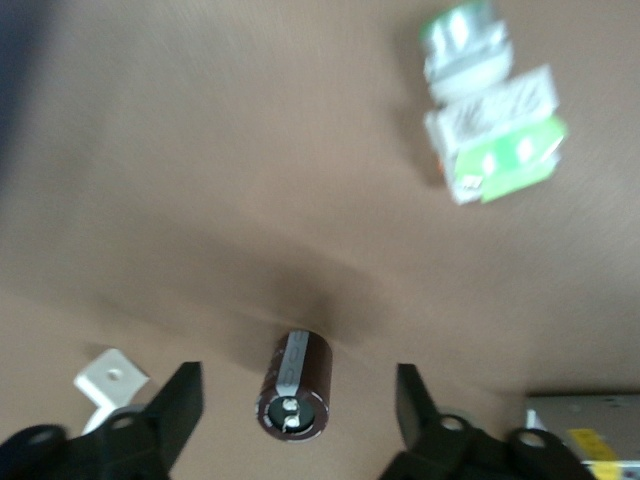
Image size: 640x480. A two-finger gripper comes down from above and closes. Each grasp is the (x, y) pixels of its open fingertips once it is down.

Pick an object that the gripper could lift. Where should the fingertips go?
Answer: [[247, 356], [355, 380]]

